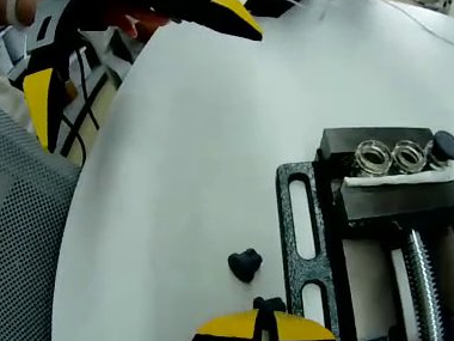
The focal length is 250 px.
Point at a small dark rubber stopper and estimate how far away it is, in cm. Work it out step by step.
Position in the image: (244, 265)
Edges: (234, 274), (256, 252)
Apparent size = √((256 − 234)² + (274 − 252)²) = 31 px
True size ≈ 1.8 cm
Distance = focal length × true size / apparent size = 250 × 1.8 / 31 = 14.5 cm
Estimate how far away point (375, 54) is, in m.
0.272
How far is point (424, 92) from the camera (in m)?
0.230
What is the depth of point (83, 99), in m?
1.406
